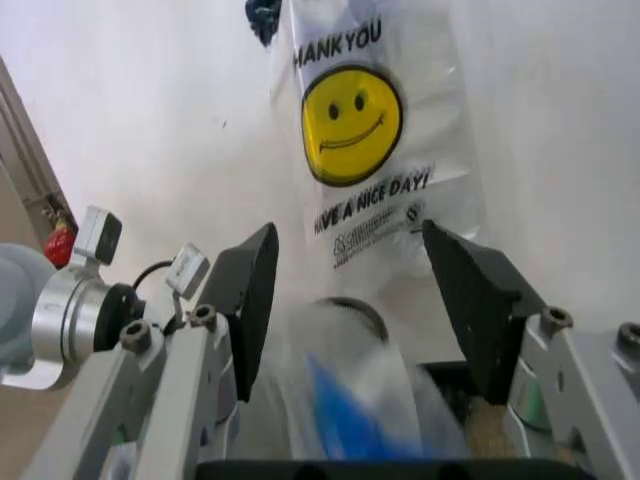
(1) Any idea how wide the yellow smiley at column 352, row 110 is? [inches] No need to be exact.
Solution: 5 inches
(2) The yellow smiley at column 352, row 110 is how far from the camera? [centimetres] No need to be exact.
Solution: 43 centimetres
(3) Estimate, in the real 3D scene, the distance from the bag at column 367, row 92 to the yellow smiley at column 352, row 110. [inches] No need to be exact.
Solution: 1 inch
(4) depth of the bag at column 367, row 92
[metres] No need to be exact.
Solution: 0.44 metres
